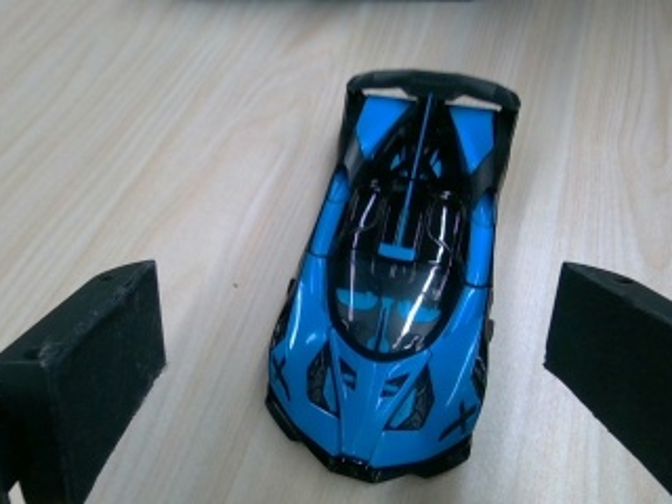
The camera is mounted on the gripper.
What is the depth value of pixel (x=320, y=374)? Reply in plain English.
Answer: Roughly 14.2 cm.
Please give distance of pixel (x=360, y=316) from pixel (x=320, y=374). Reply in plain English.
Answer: Somewhere around 2.2 cm.
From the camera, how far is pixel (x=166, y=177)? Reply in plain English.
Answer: Its depth is about 21.0 cm.
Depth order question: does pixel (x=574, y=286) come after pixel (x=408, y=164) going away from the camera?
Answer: no
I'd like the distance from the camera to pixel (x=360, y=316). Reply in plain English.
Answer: It's 14.6 cm away.
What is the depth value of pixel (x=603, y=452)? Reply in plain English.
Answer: Estimated at 14.5 cm.
